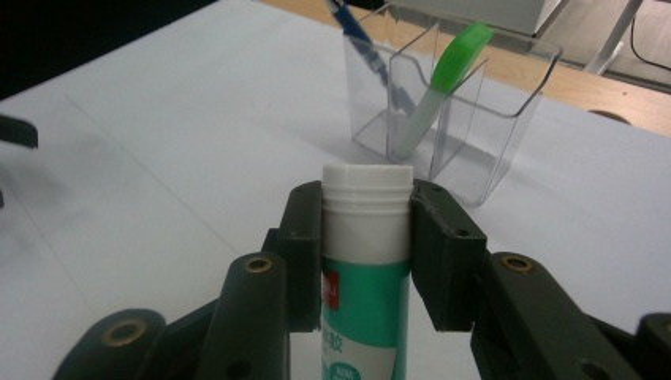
Find the depth of the glue stick at x=364, y=262. Report lengths in meters.
It's roughly 0.090 m from the lens.
Is the camera more than 0.3 m away from the green-capped marker at x=443, y=87?
No.
Work out how far the blue pen at x=372, y=59 is from the camera's viewpoint. Report lengths in meters.
The depth is 0.232 m.
Find the distance between the point at x=263, y=67 and the camera. Report lengths in meters.
Looks like 0.408 m.
How far is the point at x=144, y=108 from me, looking through this camera (meters)?
About 0.376 m.
Give me the direct distance from the blue pen at x=372, y=59 to the glue stick at x=364, y=262. Report lengths in meters.
0.179 m or so.
Estimate how far the point at x=369, y=233 lies from the green-capped marker at x=443, y=87 in the physical scene. Report lengths in meters.
~0.160 m
For this photo, is the point at x=369, y=233 or the point at x=24, y=141 closer to the camera?
the point at x=369, y=233
